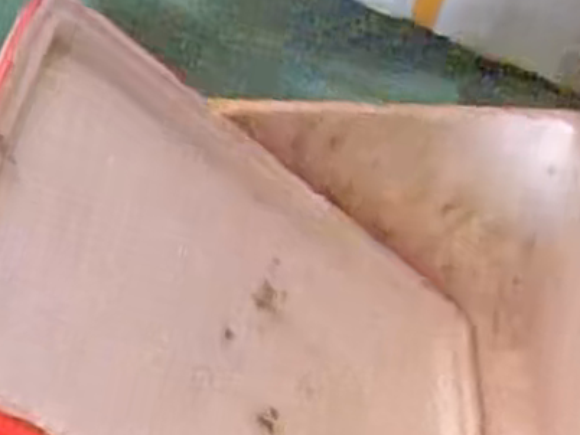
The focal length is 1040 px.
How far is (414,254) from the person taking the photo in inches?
43.76

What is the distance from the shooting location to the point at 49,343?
734 millimetres

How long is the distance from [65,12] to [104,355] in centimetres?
31.3

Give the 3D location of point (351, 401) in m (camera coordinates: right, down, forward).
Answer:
(0.056, 0.168, 0.944)

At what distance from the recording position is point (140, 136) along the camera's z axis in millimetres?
911

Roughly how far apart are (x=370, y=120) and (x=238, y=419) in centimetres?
36.7

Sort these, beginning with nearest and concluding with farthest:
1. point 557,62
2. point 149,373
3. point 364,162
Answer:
point 149,373, point 364,162, point 557,62

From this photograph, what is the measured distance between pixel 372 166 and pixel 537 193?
16.6cm

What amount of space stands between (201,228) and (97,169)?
0.354ft

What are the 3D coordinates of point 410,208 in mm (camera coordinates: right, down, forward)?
(125, -9, 1089)

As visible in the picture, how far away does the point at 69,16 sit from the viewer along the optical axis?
2.969ft

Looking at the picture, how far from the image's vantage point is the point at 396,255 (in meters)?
1.112

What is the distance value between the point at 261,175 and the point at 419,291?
0.738 ft

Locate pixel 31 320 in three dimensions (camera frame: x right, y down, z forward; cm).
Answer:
(-18.2, 7.3, 73.1)

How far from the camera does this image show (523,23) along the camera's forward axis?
56.49 inches

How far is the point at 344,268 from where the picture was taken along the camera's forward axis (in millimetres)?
1040

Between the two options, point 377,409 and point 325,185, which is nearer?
point 377,409

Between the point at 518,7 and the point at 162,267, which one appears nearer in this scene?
the point at 162,267

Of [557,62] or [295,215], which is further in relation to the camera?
[557,62]

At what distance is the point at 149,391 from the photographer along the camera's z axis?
2.552 feet

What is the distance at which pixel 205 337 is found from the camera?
2.779ft

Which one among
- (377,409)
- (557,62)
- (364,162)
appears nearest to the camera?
(377,409)

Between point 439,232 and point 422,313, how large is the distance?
0.086 metres
